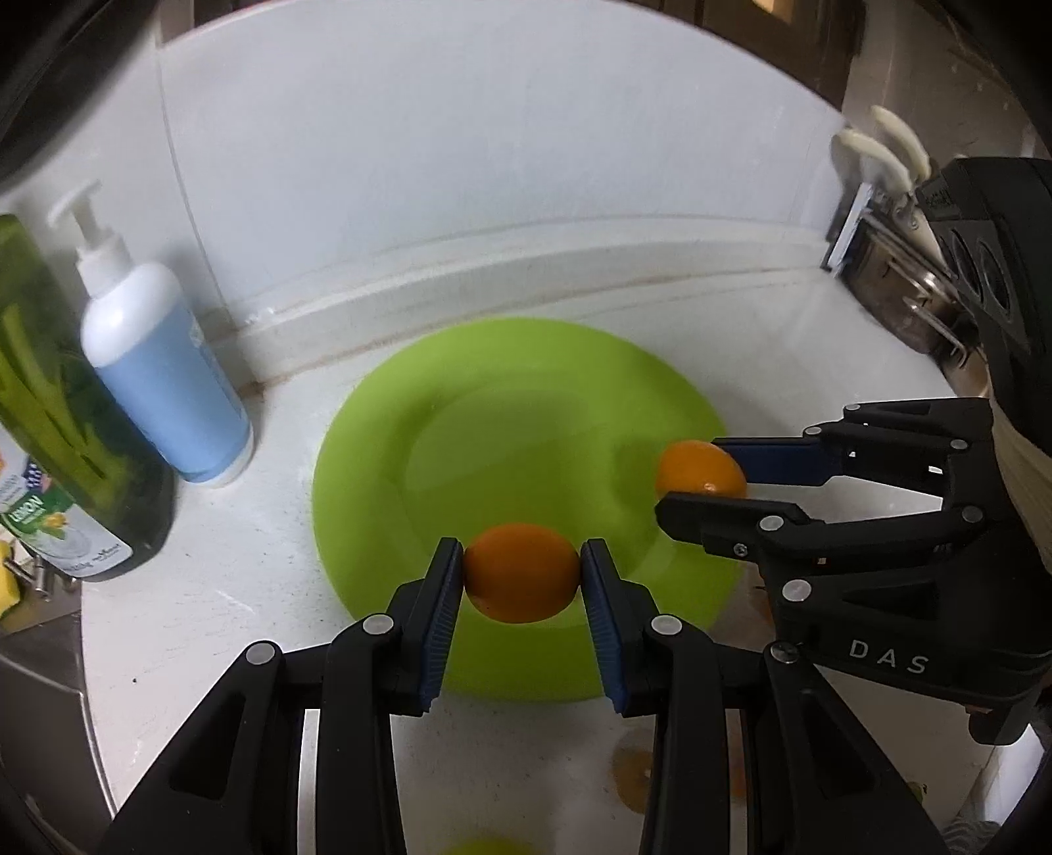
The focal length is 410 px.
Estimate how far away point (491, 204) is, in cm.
23.9
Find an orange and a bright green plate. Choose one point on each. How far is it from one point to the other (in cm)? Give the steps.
Orange: at (520, 568), depth ≈ 10.6 cm
Bright green plate: at (517, 419), depth ≈ 22.6 cm
Offset in the image plane ≈ 4.8 cm
Depth offset = 22.6 - 10.6 = 12.0 cm
Straight-line distance = √(offset in the image plane² + depth offset²) = √(4.8² + 12.0²) = 12.9 cm
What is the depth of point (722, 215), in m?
0.33
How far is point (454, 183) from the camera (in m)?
0.21
